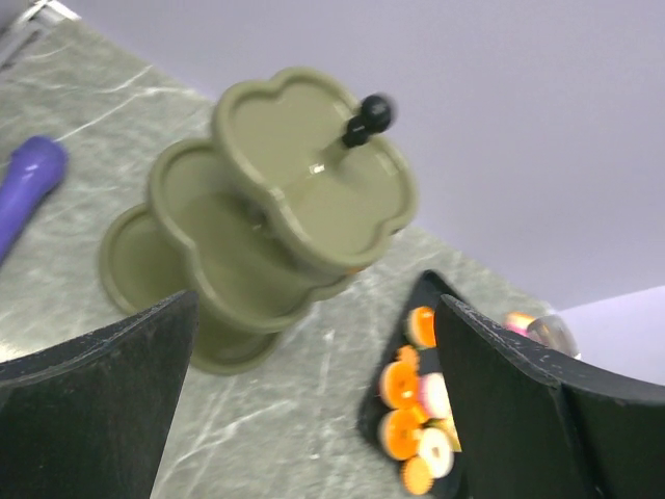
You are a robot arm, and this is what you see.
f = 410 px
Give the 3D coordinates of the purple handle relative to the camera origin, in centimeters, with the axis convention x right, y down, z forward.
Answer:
(-30.8, -9.1, 42.2)
